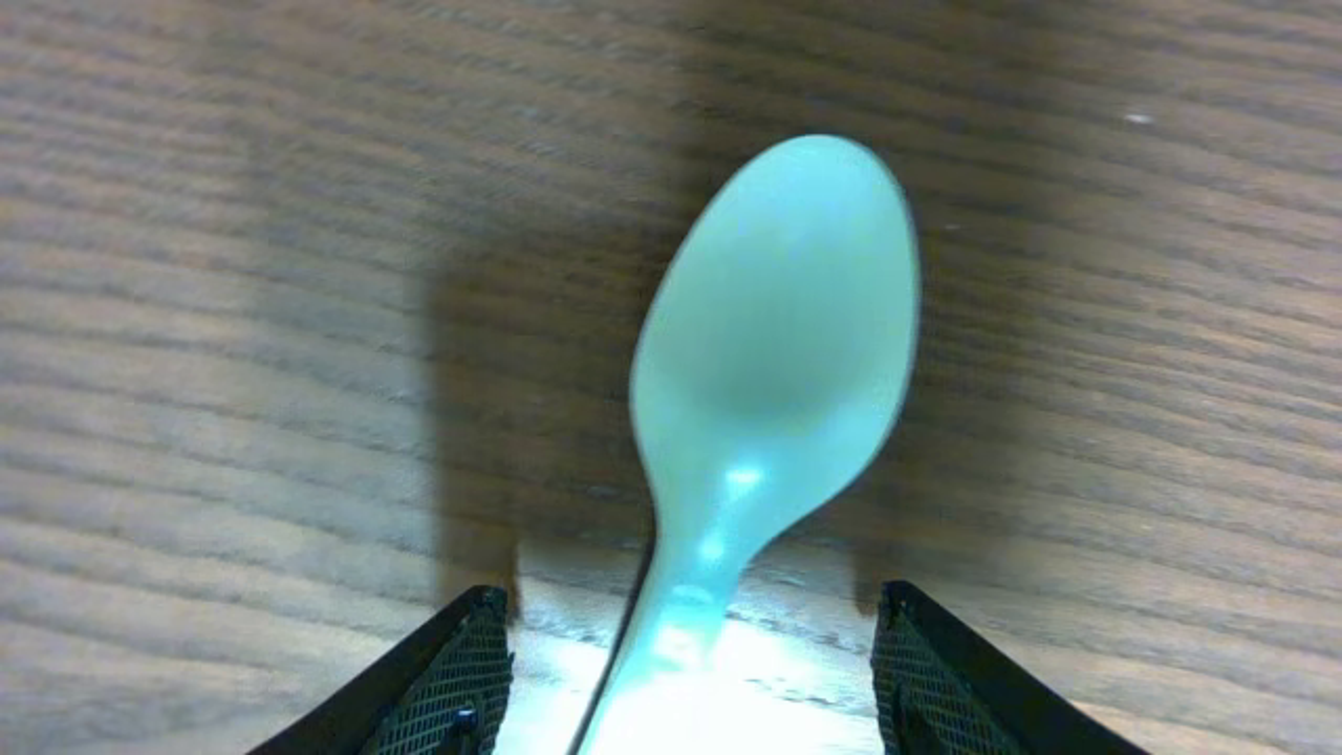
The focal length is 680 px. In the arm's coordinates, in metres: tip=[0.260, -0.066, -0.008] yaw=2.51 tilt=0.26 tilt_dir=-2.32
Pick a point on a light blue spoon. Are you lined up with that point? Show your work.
Light blue spoon: pixel (781, 326)
Where the gripper would land: (669, 611)
Offset right in the picture ≈ 0.013 m
Offset up in the picture ≈ 0.041 m
Picture right, in the arm's axes = (cos(yaw), sin(yaw)) = (cos(2.51), sin(2.51)) = (-0.807, 0.590)
Picture up, in the arm's axes = (-sin(yaw), cos(yaw)) = (-0.590, -0.807)
Move = offset right × picture right + offset up × picture up = 0.013 × (-0.807, 0.590) + 0.041 × (-0.590, -0.807) = (-0.035, -0.025) m
New position = tip + move = (0.260, -0.066) + (-0.035, -0.025) = (0.225, -0.091) m
Distance to move = √((-0.035)² + (-0.025)²) = 0.043 m
Lined up (within 0.02 m)? 0.043 ≥ 0.02, so no
